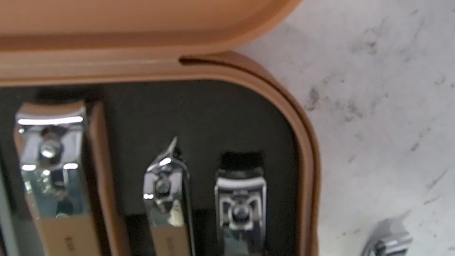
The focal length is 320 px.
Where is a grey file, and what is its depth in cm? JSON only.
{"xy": [7, 232], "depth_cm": 8.8}
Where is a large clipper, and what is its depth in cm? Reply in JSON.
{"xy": [72, 232], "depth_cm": 8.2}
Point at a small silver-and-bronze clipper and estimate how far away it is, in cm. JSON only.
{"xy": [240, 222], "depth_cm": 8.4}
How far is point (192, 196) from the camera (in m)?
0.090
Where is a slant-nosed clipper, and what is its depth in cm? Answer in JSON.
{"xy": [166, 222], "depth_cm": 9.1}
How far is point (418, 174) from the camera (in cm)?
11.0
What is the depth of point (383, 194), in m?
0.112
